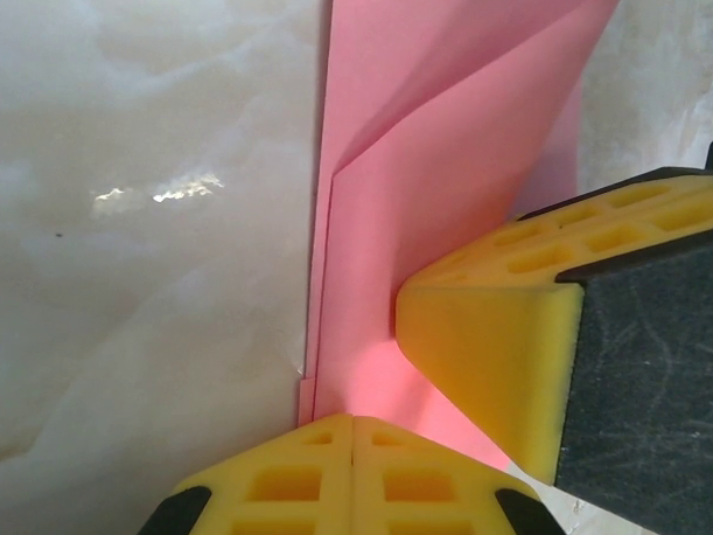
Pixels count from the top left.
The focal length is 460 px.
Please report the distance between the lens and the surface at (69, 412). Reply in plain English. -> The distance from the camera to the surface at (69, 412) is 0.062 metres.
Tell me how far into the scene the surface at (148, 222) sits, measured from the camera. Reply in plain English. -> The surface at (148, 222) appears at a camera distance of 0.066 metres.
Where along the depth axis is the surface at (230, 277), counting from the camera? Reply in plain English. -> In this image, the depth of the surface at (230, 277) is roughly 0.075 metres.
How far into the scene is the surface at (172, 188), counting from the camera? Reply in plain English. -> The distance between the camera and the surface at (172, 188) comes out to 0.068 metres.
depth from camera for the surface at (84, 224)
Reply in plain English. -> The surface at (84, 224) appears at a camera distance of 0.061 metres.
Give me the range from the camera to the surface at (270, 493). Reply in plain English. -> Along the camera's viewing axis, the surface at (270, 493) is 0.072 metres out.
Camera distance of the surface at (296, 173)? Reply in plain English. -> The surface at (296, 173) has a depth from the camera of 0.081 metres.
